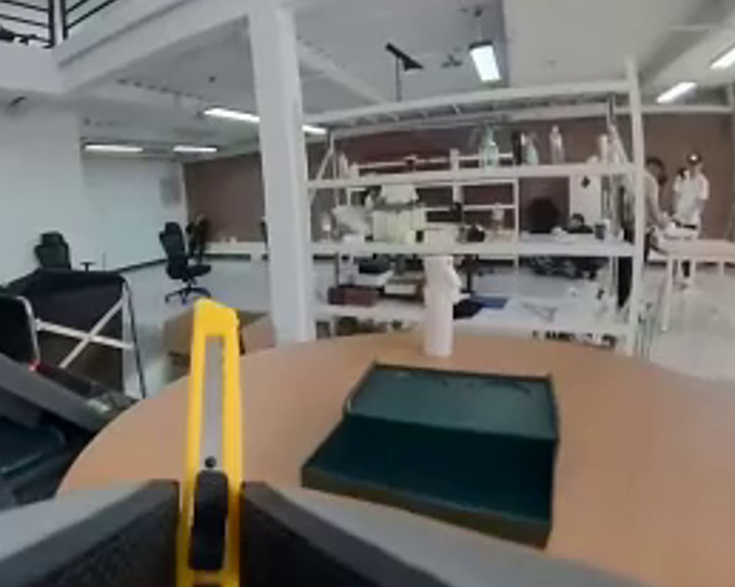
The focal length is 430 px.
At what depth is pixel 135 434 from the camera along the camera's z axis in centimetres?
55.3

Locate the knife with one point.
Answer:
[206,477]

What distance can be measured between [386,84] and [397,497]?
18.359 ft

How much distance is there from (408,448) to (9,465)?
0.611m

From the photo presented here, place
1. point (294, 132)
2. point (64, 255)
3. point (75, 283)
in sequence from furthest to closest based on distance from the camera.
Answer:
1. point (64, 255)
2. point (294, 132)
3. point (75, 283)

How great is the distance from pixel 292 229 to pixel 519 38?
2877mm

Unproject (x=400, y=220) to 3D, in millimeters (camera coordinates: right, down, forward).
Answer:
(208, -441, 2713)

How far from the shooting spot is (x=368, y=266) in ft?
10.515

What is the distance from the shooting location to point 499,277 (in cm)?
650.3

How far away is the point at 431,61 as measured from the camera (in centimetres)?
448.6

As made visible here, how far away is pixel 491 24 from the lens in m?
3.617

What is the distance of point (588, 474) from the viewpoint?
0.512m

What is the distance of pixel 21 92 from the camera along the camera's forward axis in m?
2.800

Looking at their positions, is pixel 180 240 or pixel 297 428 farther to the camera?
pixel 180 240

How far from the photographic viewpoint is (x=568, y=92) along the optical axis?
7.191ft

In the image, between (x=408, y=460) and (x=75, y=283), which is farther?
(x=75, y=283)

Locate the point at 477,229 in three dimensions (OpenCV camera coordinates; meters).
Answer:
(0.663, -0.374, 2.685)

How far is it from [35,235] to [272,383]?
4782 mm
